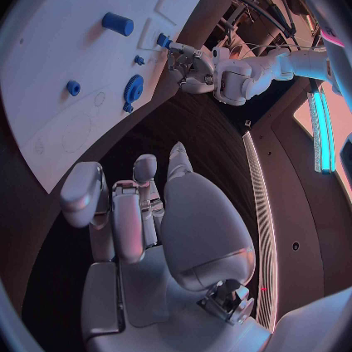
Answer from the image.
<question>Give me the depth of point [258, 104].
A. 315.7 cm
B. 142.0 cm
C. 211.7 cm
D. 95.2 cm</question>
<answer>C.</answer>
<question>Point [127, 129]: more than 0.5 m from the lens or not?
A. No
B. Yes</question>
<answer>A.</answer>
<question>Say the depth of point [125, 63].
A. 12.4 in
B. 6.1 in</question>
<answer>B.</answer>
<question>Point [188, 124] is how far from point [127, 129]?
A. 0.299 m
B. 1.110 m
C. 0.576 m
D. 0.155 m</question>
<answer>B.</answer>
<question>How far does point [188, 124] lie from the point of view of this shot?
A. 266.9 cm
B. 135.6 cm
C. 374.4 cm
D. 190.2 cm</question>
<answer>B.</answer>
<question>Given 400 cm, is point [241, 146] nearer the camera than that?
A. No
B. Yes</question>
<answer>B.</answer>
